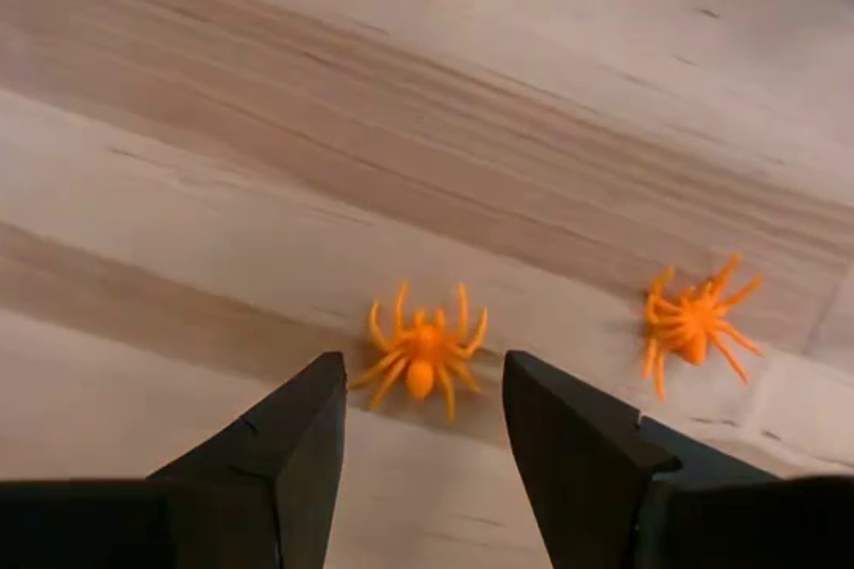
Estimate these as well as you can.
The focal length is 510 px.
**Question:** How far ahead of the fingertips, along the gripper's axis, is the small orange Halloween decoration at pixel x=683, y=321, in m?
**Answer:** 0.008 m

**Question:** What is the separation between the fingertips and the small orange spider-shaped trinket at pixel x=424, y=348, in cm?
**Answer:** 0.5 cm

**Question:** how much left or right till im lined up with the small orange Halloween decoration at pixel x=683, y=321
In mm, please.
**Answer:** Right by 56 mm

